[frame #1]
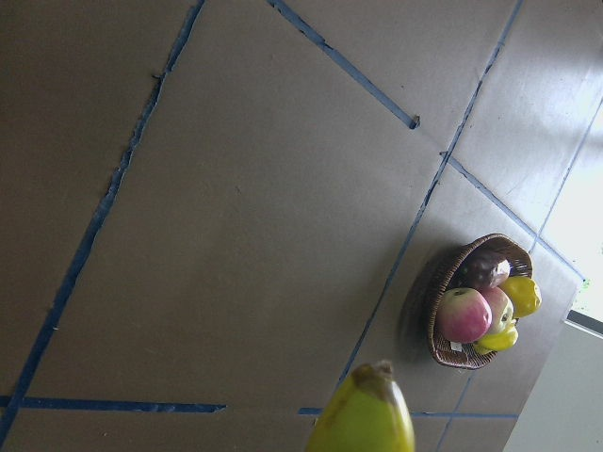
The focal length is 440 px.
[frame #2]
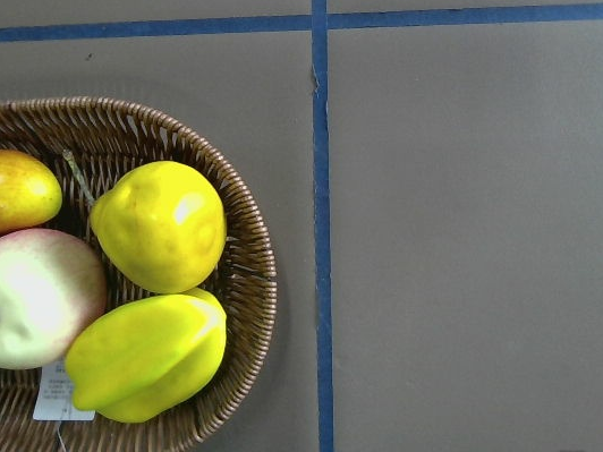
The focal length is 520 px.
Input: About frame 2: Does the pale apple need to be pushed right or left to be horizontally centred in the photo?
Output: right
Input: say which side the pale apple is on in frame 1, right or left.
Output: right
